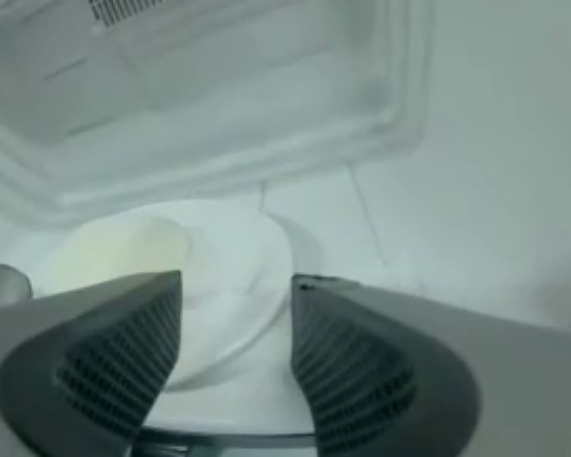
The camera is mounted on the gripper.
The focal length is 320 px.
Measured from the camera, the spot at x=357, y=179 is 0.202 m away.
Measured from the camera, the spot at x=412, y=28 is 0.151 m away.
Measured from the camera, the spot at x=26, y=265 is 0.220 m away.
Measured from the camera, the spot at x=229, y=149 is 0.262 m away.
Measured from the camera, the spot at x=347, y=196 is 0.195 m away.
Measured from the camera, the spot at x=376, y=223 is 0.171 m away.
